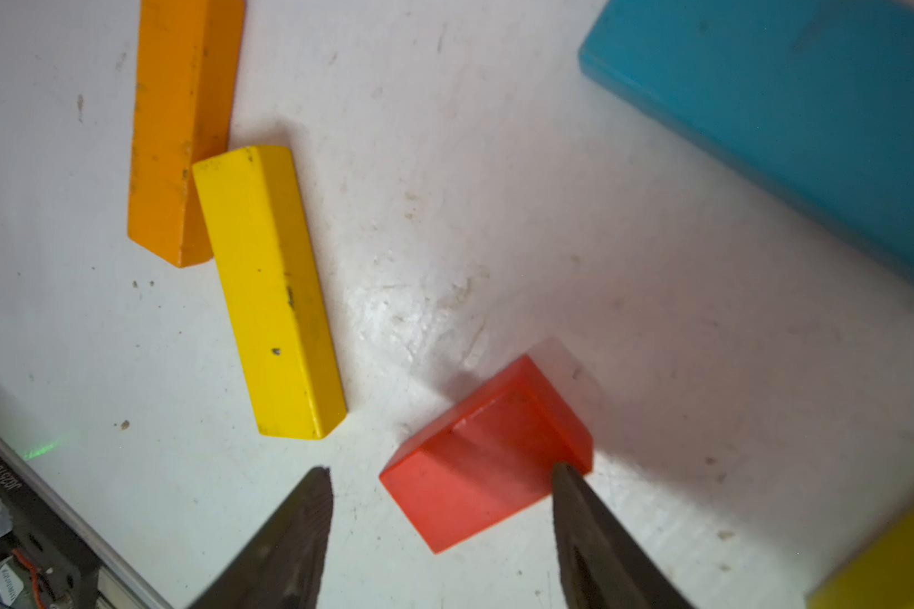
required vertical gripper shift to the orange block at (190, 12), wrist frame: 103 mm up
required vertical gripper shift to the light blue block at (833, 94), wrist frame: 85 mm up
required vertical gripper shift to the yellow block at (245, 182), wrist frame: 60 mm up
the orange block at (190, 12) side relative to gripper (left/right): Left
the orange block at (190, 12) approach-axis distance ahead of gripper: 68 mm
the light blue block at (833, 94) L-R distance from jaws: 68 mm to the right
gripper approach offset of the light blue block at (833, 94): 11 mm
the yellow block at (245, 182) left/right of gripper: Left
